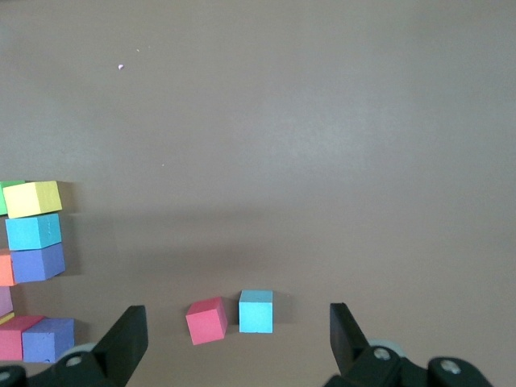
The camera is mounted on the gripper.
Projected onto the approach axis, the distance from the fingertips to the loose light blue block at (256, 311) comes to 387 mm.
